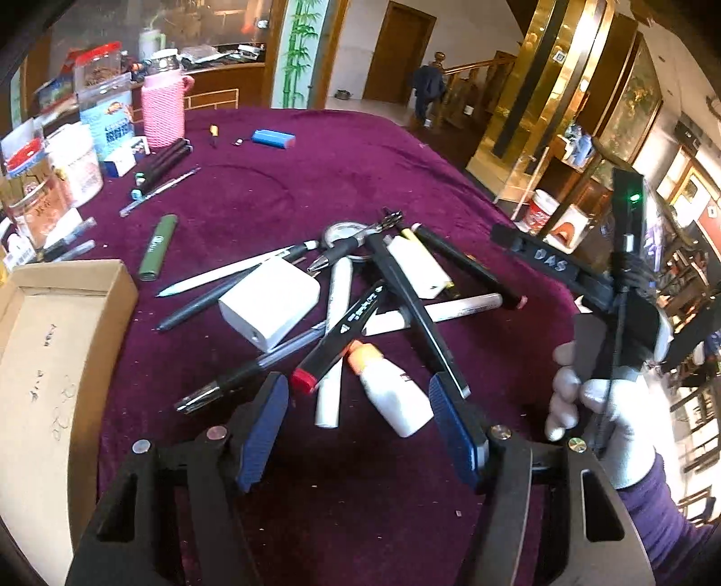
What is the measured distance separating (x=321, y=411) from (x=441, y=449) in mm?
85

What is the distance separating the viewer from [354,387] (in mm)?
179

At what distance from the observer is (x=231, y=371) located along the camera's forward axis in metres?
0.160

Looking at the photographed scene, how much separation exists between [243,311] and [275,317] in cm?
2.1

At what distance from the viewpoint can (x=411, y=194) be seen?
1.195 ft

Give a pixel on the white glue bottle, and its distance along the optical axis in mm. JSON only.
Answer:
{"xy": [393, 390], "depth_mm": 161}

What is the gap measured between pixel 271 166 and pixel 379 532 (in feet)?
1.352

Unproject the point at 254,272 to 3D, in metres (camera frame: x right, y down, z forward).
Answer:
(-0.074, -0.022, 0.186)

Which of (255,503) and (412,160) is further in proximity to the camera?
(412,160)

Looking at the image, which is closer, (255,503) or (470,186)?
(255,503)

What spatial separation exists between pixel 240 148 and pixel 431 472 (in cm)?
47.7

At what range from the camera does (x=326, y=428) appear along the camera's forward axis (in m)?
0.158

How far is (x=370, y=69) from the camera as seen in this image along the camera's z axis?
334.9 cm

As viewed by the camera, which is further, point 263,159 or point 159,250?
point 263,159

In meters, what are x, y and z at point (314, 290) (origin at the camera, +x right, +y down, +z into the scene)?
(-0.031, -0.009, 0.193)

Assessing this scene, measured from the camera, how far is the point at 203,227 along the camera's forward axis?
0.787 feet

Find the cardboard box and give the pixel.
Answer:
(53, 341)

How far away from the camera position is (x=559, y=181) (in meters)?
1.759

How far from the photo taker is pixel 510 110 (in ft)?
4.887
